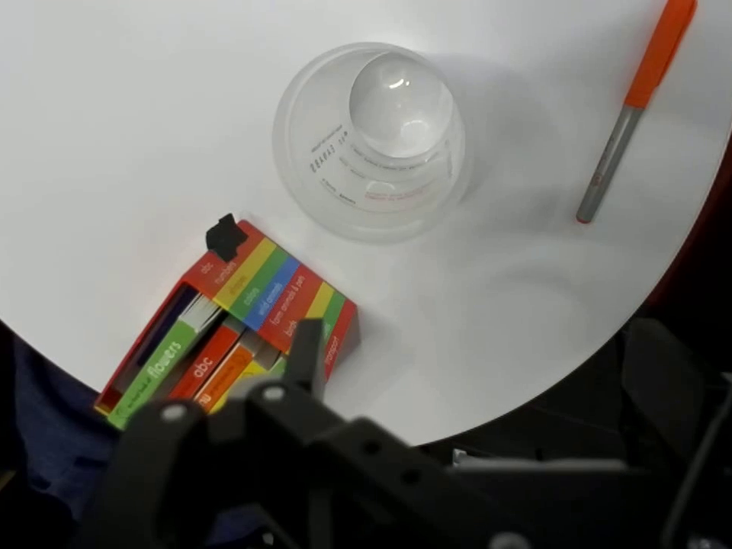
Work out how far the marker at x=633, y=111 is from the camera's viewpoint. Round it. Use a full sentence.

The camera sees the marker at x=633, y=111 at a depth of 33 centimeters.

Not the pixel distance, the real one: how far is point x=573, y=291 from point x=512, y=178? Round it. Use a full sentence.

The vector from point x=573, y=291 to point x=512, y=178 has a length of 10 centimeters.

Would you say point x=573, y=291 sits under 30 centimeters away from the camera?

No.

